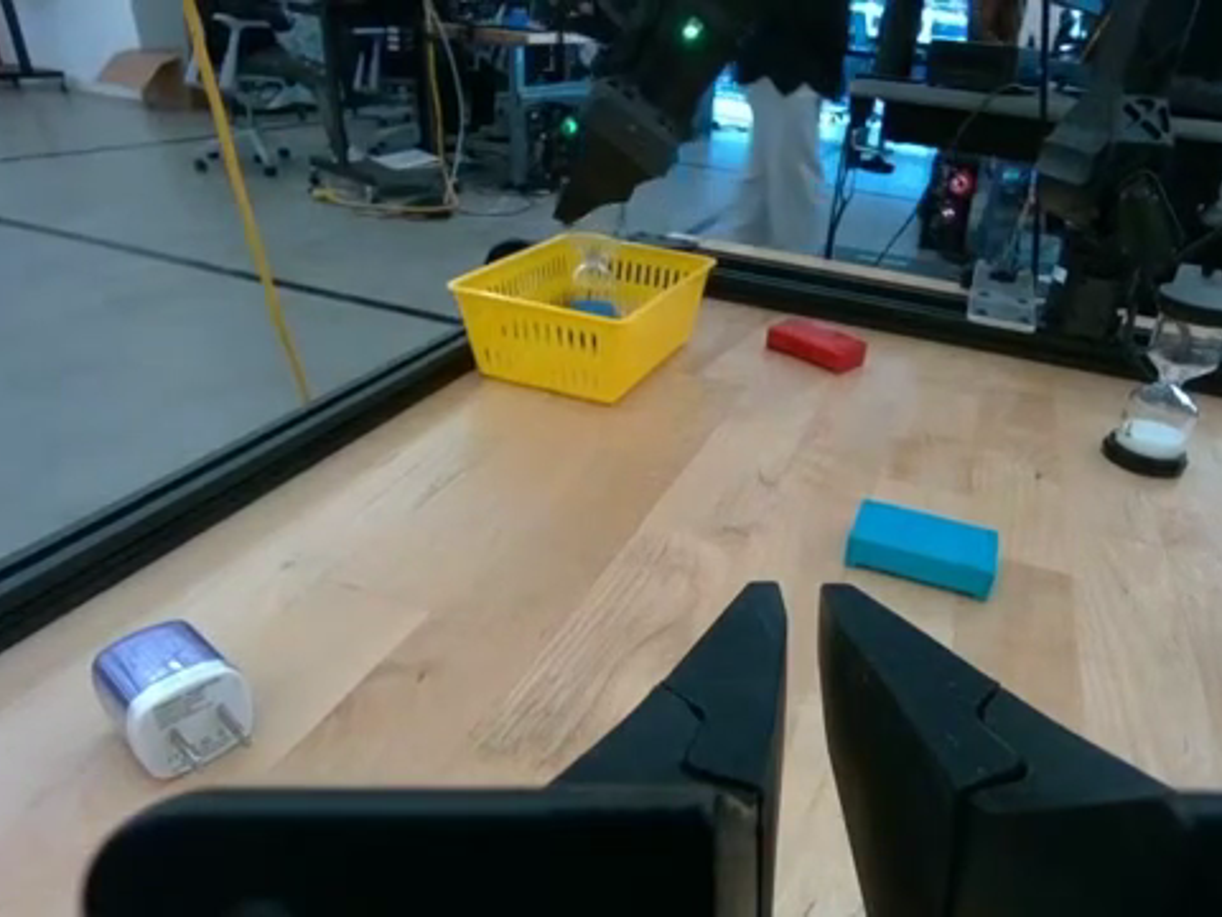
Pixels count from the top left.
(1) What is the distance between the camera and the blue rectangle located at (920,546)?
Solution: Estimated at 348 millimetres.
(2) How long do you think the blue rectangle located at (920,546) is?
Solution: around 61 millimetres
